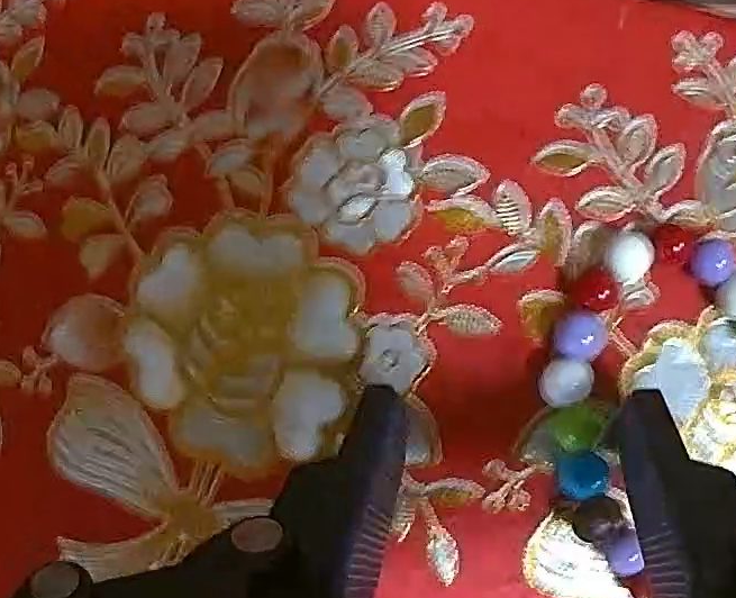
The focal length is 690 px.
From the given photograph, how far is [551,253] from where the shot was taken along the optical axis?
13.4 centimetres

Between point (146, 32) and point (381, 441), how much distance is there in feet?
0.361

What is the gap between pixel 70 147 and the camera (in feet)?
0.491

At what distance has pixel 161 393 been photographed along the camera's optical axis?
13.9cm

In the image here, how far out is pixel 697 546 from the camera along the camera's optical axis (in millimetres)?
77

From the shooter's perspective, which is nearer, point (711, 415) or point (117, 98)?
point (711, 415)

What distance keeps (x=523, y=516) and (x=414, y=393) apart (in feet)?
0.105

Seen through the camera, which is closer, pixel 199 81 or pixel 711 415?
pixel 711 415

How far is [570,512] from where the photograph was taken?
127 millimetres

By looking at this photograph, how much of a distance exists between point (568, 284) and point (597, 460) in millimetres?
35

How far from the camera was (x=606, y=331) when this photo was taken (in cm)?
13.0

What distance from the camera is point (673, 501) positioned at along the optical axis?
8.6 cm

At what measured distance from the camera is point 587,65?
0.458 ft

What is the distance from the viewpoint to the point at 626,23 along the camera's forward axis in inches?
5.52

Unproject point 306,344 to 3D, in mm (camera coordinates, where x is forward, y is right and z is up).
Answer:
(137, -12, -9)

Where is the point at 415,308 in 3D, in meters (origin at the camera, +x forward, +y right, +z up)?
(0.136, 0.009, -0.002)

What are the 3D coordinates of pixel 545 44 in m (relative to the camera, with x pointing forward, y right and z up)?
(0.141, 0.038, 0.056)

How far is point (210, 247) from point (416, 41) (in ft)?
0.205

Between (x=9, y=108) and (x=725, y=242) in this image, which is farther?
(x=9, y=108)

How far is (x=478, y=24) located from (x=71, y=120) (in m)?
0.098

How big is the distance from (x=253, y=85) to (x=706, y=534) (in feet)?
0.406
